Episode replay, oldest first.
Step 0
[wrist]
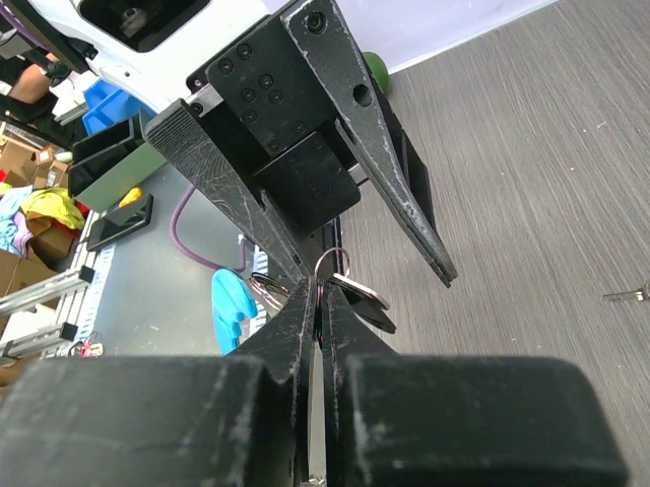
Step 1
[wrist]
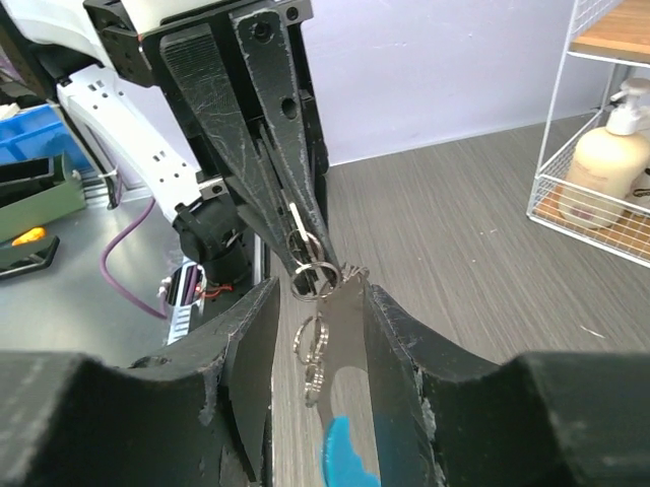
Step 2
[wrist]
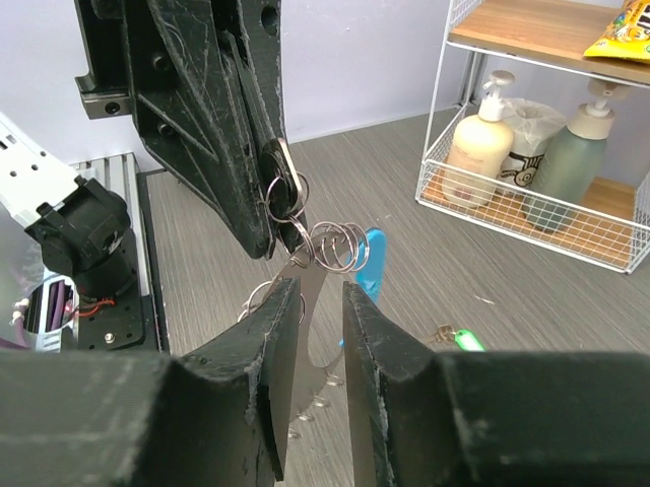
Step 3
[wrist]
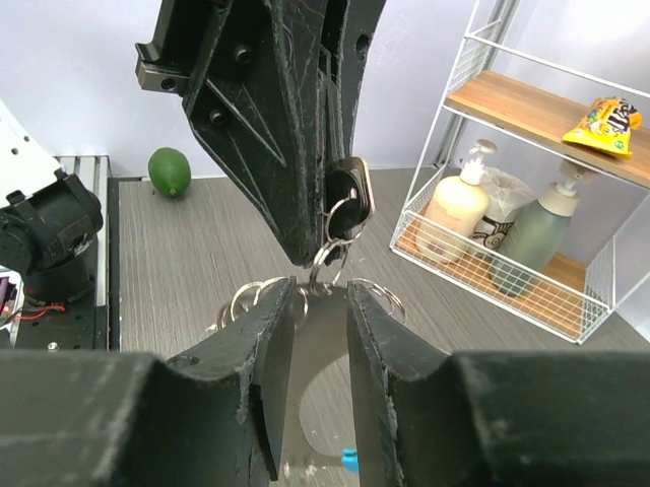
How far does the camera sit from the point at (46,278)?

40.5cm

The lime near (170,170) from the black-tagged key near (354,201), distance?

53.8cm

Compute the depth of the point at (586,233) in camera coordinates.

66.3cm

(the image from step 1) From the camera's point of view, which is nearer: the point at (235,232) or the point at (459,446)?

the point at (459,446)

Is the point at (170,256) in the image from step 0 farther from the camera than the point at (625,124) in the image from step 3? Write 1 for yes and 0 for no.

1

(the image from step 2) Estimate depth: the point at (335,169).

67.9cm

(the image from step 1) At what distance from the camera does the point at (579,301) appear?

47.3cm

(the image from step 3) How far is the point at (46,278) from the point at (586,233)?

77.2cm

